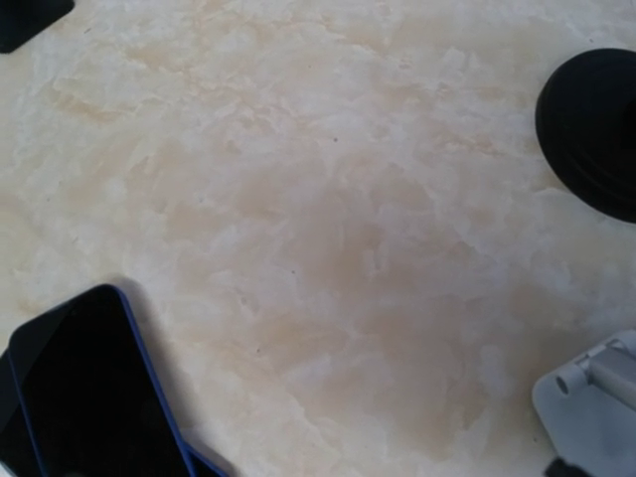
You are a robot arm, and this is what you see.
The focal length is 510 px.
how far away is the point at (118, 71) from the camera in this shot
(A) 132.1 cm
(B) 31.7 cm
(C) 64.7 cm
(D) 15.5 cm
Answer: (B) 31.7 cm
Compute the depth of the point at (177, 200) in camera coordinates.
(A) 27.7 cm
(B) 18.2 cm
Answer: (A) 27.7 cm
So how far is the point at (28, 104) from the point at (177, 200)?
(A) 2.1 cm
(B) 7.7 cm
(C) 4.0 cm
(D) 14.6 cm
Answer: (D) 14.6 cm
The point at (49, 226) closer than 46 cm to the lens?
(A) No
(B) Yes
Answer: (B) Yes
Taking depth into account, what's the distance between the point at (543, 152) and the point at (453, 214)?
(A) 10.5 cm
(B) 6.6 cm
(C) 4.2 cm
Answer: (B) 6.6 cm
Estimate how far from the lens the point at (453, 214) is.
(A) 25.9 cm
(B) 52.3 cm
Answer: (A) 25.9 cm
Please give distance of the point at (118, 71) from the point at (480, 22).
(A) 42.3 cm
(B) 13.6 cm
(C) 74.6 cm
(D) 24.0 cm
Answer: (D) 24.0 cm
Distance of the point at (28, 104) from the lens?
(A) 93.3 cm
(B) 31.6 cm
(C) 45.4 cm
(D) 65.0 cm
Answer: (B) 31.6 cm
